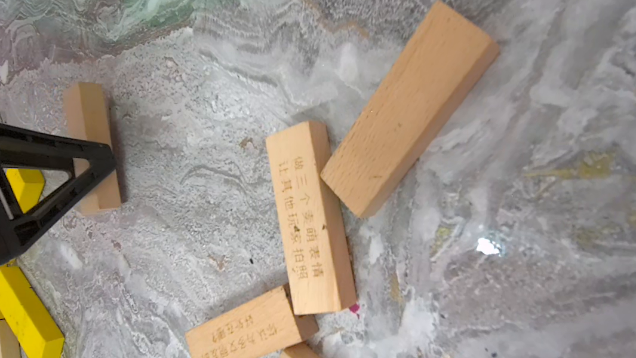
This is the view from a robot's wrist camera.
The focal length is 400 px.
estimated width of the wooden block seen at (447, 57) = 27 mm.
